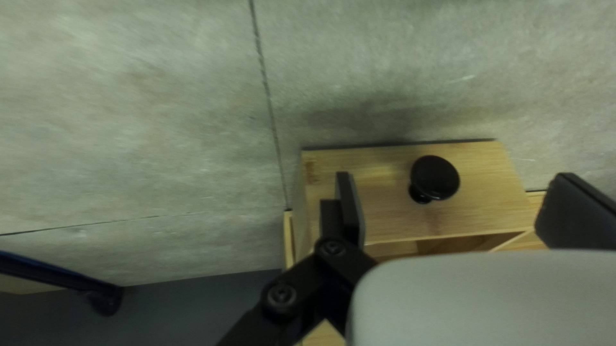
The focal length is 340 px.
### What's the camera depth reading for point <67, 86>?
Roughly 167 millimeters.

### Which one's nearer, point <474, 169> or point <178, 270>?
Point <474, 169>.

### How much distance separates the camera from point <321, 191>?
Roughly 218 millimeters.

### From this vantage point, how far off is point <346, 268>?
Roughly 97 millimeters.

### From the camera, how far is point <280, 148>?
Roughly 243 millimeters.

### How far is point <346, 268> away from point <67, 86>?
Roughly 162 millimeters.

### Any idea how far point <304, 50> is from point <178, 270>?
Roughly 476 millimeters.

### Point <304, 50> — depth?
Roughly 163 millimeters.

